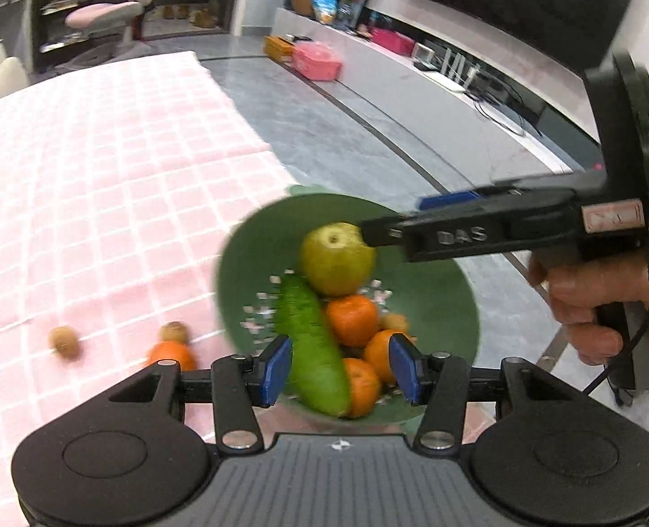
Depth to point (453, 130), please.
Approximately 137.7cm.
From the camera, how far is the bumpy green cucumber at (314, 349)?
Roughly 19.3cm.
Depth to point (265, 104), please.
The camera is 146.9cm from point (265, 104).
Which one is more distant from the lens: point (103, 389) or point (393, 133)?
Point (393, 133) is further.
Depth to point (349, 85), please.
Close to 181.7cm.
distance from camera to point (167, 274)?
That's 29.6cm.
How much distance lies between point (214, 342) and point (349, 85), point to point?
I get 193.5cm.
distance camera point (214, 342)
Point (214, 342) sits about 26.6cm away.
